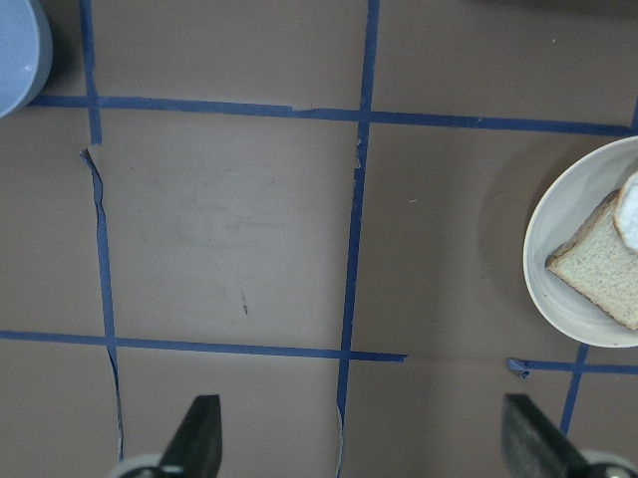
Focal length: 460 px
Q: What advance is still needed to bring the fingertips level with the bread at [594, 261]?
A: About 26.4 cm along the axis.
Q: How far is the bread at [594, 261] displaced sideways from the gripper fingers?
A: For the bread at [594, 261]: 23.4 cm to the right.
